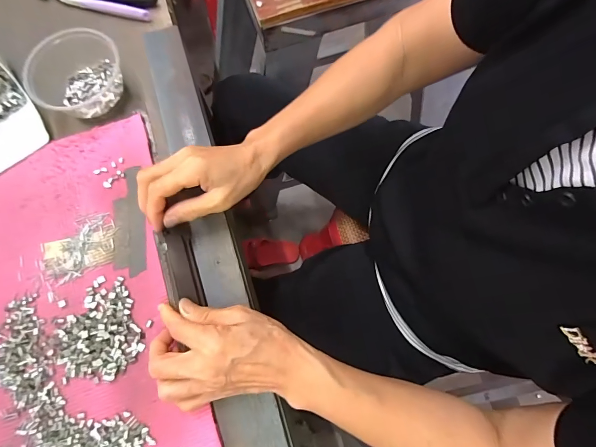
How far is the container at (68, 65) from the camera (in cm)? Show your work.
Opposite edges: (21, 76), (122, 75)
Physical span ≈ 12.0 cm
Apparent span = √((122 − 21)² + (76 − 75)²) = 101 px
Focal length ≈ 330 px
Distance from the camera = focal length × physical span / apparent span = 330 × 12.0 / 101 = 39.2 cm
